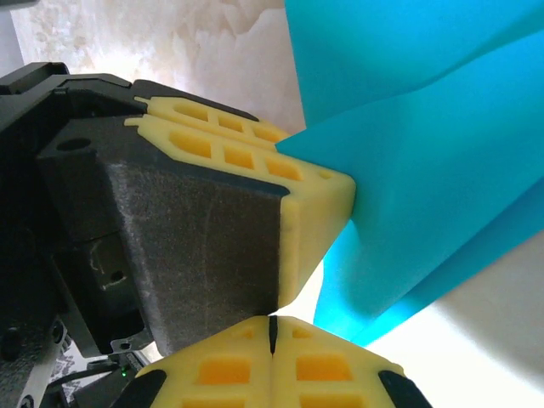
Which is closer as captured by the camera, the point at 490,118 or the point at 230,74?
the point at 490,118

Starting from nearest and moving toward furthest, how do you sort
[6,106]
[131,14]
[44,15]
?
1. [6,106]
2. [131,14]
3. [44,15]

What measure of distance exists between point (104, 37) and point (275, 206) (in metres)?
0.23

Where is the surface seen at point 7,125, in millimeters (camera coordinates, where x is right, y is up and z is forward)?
(-49, 15, 61)

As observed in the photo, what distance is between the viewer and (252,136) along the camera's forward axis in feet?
0.32

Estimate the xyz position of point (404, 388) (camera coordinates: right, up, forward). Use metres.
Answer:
(0.023, -0.031, 0.057)

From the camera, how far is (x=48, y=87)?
0.268 ft

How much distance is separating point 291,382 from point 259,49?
10.9 cm

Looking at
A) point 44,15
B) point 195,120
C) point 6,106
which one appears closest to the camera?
point 6,106

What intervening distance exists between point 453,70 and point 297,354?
0.07m

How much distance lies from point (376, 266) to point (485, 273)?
1.06 inches

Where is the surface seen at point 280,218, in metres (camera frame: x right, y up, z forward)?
(0.002, -0.002, 0.073)

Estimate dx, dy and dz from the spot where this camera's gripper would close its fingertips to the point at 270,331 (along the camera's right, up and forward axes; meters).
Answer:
(-0.001, 0.006, -0.014)

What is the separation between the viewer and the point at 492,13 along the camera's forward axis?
2.69 inches

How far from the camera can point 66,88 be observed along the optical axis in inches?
3.20

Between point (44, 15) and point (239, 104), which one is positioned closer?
point (239, 104)

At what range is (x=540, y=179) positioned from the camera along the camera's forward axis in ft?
0.23

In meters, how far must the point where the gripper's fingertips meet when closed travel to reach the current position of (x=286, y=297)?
0.01

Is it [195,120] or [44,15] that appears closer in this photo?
[195,120]

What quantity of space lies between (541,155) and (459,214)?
0.066 feet

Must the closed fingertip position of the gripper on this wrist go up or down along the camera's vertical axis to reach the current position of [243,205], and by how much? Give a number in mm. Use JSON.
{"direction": "up", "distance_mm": 36}

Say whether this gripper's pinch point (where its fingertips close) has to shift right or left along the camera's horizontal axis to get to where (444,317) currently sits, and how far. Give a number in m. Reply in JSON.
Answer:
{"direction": "right", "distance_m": 0.048}

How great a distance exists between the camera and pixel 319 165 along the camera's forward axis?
10.0 cm

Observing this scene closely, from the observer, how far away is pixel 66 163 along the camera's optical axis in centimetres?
6.3

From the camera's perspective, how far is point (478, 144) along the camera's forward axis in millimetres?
74

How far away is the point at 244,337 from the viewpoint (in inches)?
3.04
